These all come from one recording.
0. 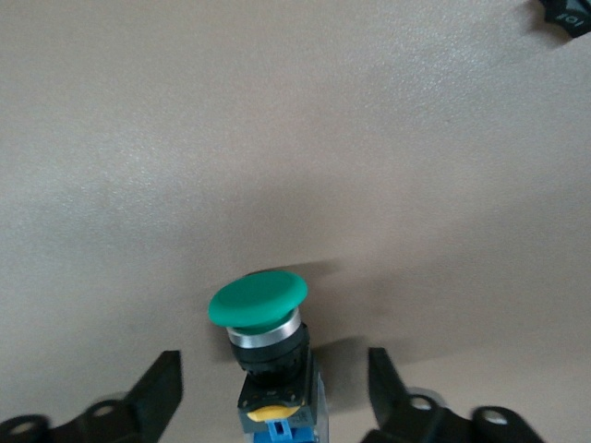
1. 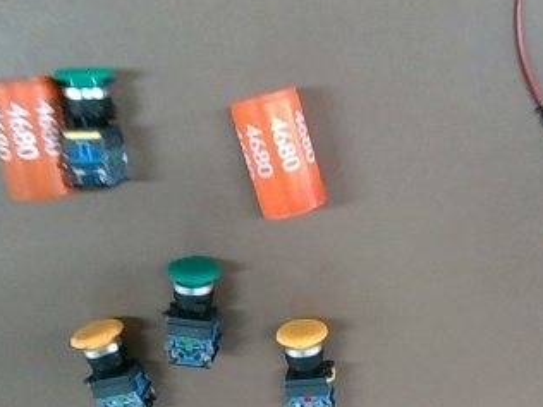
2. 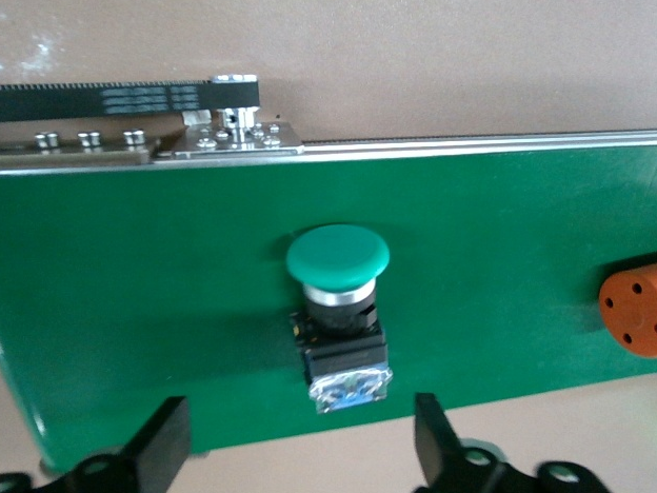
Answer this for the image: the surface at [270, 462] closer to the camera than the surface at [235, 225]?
No
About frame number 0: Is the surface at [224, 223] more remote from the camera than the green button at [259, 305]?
Yes
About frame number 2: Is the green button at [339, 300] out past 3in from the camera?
Yes
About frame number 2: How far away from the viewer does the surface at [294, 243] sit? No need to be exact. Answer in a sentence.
The scene depth at the surface at [294, 243] is 7in.
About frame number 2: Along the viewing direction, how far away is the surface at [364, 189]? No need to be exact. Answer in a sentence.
The distance from the camera to the surface at [364, 189] is 7in.
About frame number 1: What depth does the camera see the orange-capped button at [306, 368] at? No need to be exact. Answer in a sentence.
The camera is separated from the orange-capped button at [306, 368] by 20in.
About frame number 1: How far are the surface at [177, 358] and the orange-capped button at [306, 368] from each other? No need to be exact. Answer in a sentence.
The 3D distance between the surface at [177, 358] and the orange-capped button at [306, 368] comes to 4in.
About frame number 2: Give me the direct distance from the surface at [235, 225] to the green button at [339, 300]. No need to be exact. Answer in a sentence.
The distance of the surface at [235, 225] from the green button at [339, 300] is about 2in.
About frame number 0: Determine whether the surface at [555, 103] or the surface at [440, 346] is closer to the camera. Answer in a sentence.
Depth-wise, of the surface at [555, 103] and the surface at [440, 346], the nearer is the surface at [555, 103].
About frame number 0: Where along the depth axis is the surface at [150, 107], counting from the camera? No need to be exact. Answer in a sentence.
The estimated depth of the surface at [150, 107] from the camera is 6in.
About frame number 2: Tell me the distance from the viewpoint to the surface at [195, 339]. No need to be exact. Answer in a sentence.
The surface at [195, 339] sits 7in from the camera.
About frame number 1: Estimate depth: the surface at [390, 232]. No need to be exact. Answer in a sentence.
Seen from the camera, the surface at [390, 232] lies at a depth of 19in.
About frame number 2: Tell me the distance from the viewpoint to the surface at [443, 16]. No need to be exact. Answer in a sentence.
The surface at [443, 16] lies at roughly 8in from the camera.
